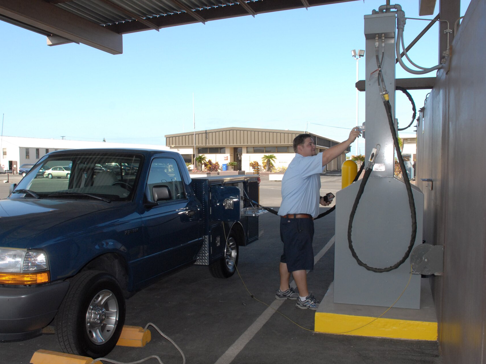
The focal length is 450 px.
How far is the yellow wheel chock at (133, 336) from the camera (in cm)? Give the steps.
Edges: (119, 336), (151, 339)
Actual size ≈ 29.5 cm
Size in the image = sqrt((151 - 119)^2 + (339 - 336)^2) = 32 px
Distance = focal length * actual size / size in the image = 450 * 29.5 / 32 = 414.8 cm
